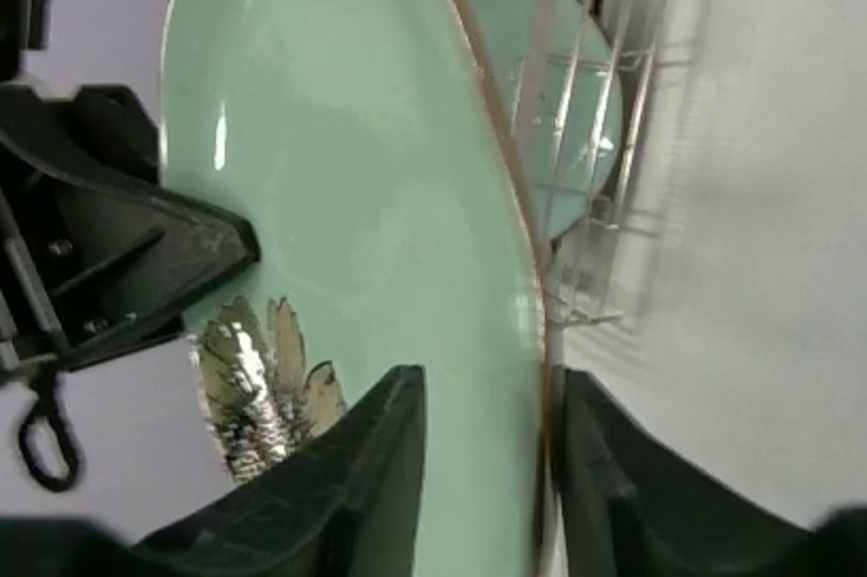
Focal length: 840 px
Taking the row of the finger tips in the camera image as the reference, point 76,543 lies below it.
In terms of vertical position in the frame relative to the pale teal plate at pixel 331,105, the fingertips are further down.
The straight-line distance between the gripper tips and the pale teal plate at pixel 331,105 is 80 mm.
